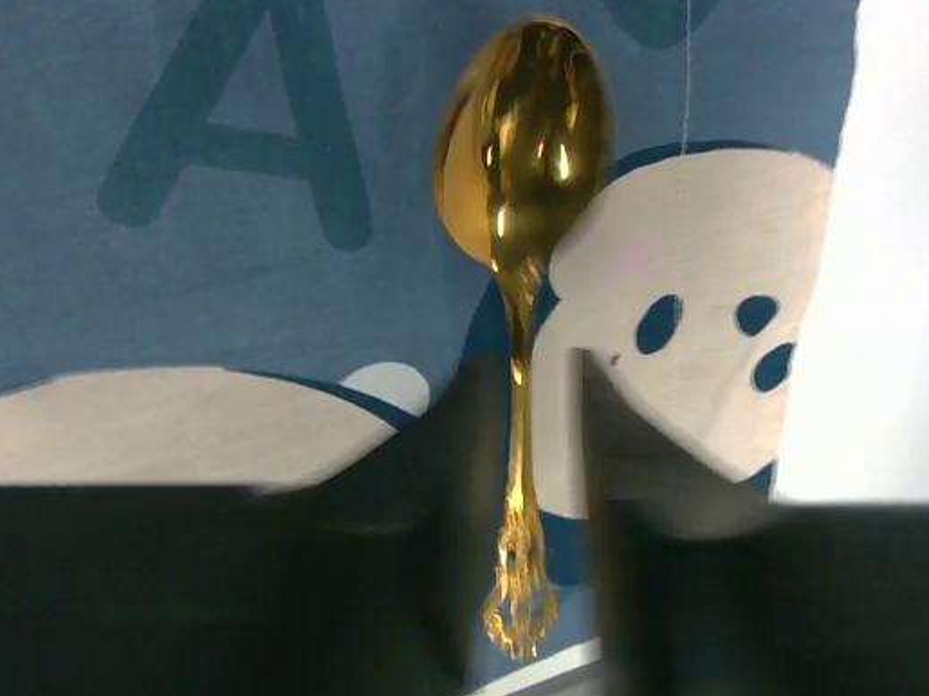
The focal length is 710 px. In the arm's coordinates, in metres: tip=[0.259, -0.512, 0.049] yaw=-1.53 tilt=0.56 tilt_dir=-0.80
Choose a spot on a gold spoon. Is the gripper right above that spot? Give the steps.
Gold spoon: pixel (522, 166)
Spot straight below the gripper: (483, 303)
Gap right in the image: about -0.001 m
Gap up in the image: about 0.044 m
Image right, in the arm's axes = (cos(yaw), sin(yaw)) = (cos(-1.53), sin(-1.53)) = (0.041, -0.999)
Image up, in the arm's axes = (-sin(yaw), cos(yaw)) = (0.999, 0.041)
Move = gap right * image right + gap up * image up = -0.001 * (0.041, -0.999) + 0.044 * (0.999, 0.041) = (0.044, 0.003) m
New position = tip + move = (0.259, -0.512) + (0.044, 0.003) = (0.303, -0.509) m
Distance to move = sqrt(0.044^2 + 0.003^2) = 0.044 m
Lined up (within 0.02 m)? 0.044 >= 0.02, so no
